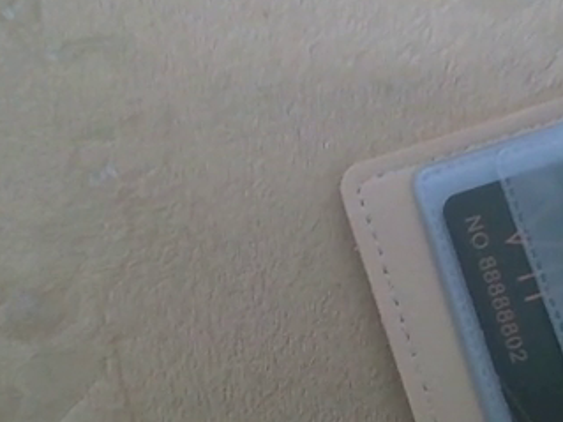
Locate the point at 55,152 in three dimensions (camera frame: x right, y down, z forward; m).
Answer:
(-0.042, -0.011, 0.129)

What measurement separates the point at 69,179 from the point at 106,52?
24 millimetres

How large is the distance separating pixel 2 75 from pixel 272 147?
0.173 feet

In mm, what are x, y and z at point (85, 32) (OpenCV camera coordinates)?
(-36, -33, 129)

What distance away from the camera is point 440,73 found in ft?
0.399

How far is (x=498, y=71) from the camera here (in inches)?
4.74

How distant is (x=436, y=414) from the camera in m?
0.122

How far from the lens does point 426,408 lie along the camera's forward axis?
4.80 inches

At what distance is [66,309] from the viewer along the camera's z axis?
0.423ft

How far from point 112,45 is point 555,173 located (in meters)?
0.084

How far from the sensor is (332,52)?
4.87 inches

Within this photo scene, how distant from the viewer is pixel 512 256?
11.9 cm

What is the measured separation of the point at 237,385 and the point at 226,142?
0.044m

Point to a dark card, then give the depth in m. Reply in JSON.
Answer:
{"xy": [525, 369], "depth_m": 0.118}

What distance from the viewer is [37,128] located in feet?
0.426
